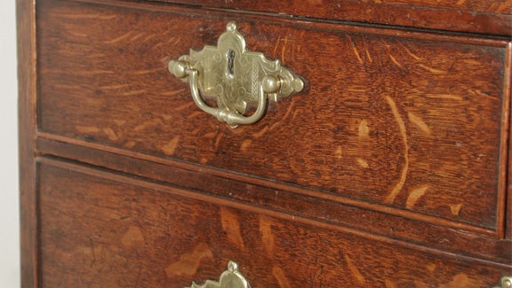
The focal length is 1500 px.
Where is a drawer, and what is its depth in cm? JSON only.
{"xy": [302, 137], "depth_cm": 115.9}
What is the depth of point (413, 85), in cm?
109.6
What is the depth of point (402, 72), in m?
1.10
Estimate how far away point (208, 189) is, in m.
1.22
